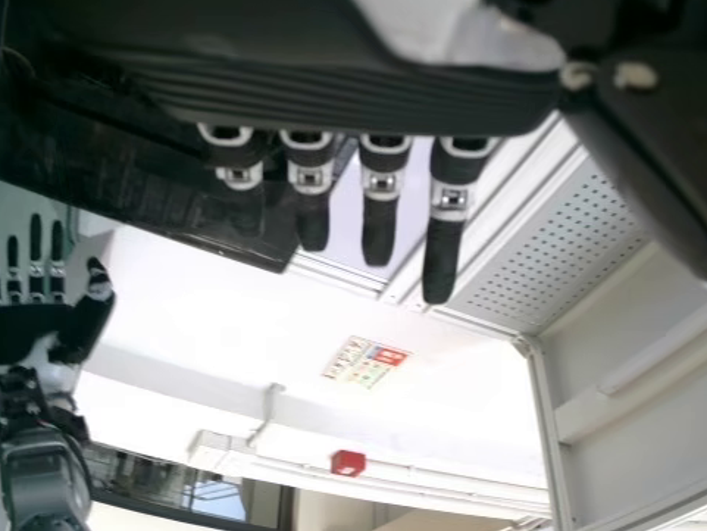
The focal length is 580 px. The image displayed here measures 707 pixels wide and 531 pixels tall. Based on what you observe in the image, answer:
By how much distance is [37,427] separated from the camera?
1.017ft

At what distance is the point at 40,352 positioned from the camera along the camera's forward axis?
0.36 meters

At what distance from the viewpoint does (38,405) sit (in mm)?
317

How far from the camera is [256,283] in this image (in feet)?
2.97

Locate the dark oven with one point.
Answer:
[133,164]

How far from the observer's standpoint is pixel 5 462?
0.30m

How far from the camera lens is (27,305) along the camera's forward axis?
0.39 m

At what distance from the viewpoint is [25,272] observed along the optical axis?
0.40 m

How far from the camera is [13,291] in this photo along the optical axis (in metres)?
0.39
